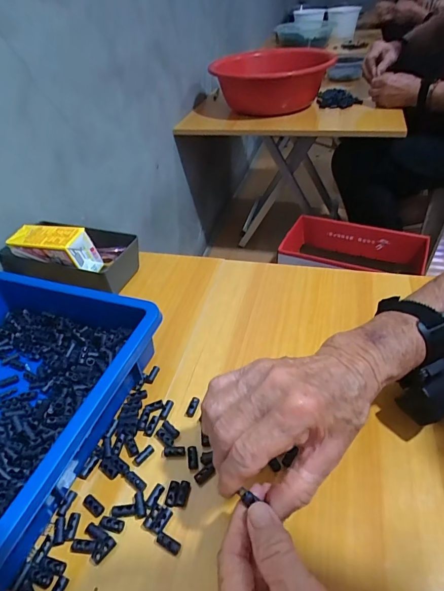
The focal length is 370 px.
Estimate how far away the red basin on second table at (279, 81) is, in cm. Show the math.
Opposite edges: (209, 64), (334, 64)
Physical span ≈ 36.7 cm
Apparent span = 334 - 209 = 125 px
Distance from the camera = focal length · physical span / apparent span = 370 · 36.7 / 125 = 108.6 cm
